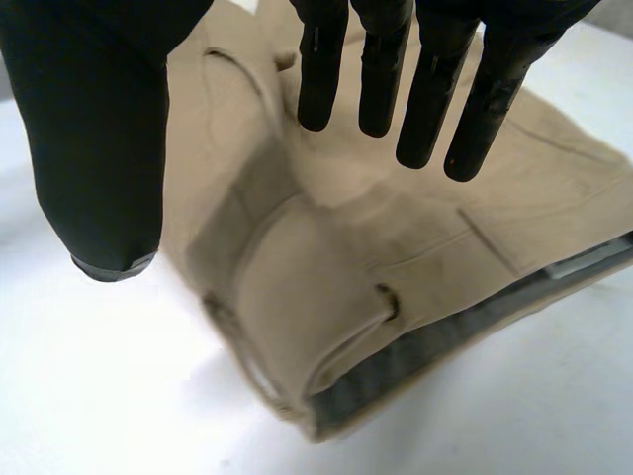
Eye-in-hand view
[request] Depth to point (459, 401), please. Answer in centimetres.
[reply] 18.4
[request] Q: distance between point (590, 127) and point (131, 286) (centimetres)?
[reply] 41.3
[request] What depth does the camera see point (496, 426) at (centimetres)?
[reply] 17.8
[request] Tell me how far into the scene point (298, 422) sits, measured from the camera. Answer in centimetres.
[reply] 17.0
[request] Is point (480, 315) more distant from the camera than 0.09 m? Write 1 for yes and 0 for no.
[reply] 1
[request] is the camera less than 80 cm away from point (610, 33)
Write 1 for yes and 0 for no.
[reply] 1
